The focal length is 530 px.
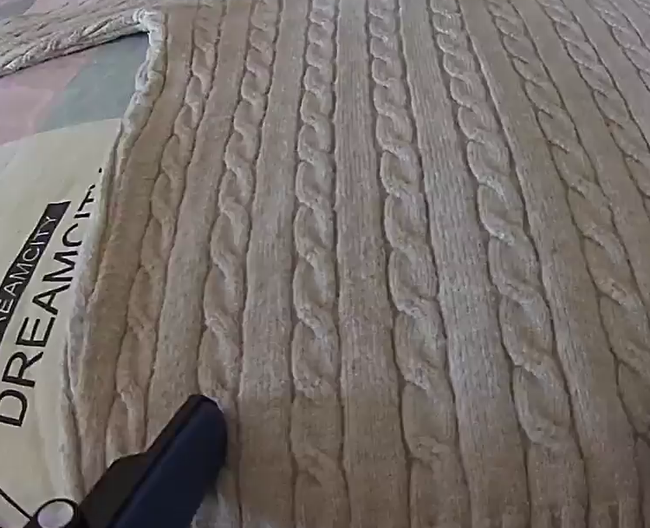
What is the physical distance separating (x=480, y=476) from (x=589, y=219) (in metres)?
0.075

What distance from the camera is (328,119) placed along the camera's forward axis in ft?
0.557

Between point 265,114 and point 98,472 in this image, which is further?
point 265,114

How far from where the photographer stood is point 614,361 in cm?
10.3

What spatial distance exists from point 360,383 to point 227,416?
3.1cm

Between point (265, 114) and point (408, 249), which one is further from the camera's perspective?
point (265, 114)

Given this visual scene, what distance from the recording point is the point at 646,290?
0.368 ft

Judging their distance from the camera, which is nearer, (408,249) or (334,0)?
(408,249)

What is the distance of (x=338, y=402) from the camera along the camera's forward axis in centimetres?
11.2

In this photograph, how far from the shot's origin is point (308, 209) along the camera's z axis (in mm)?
146

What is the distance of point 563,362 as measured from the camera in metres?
0.106

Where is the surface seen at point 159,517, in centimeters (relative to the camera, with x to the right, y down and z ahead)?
(-3.1, 4.3, 8.2)

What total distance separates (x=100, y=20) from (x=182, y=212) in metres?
0.191

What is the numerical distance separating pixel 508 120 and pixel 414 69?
0.044 m

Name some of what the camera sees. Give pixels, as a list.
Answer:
- cream cable-knit sweater (453, 210)

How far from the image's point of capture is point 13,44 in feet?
0.999

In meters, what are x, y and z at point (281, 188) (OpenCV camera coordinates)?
(-0.013, -0.022, 0.153)

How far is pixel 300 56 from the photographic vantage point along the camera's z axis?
0.652ft
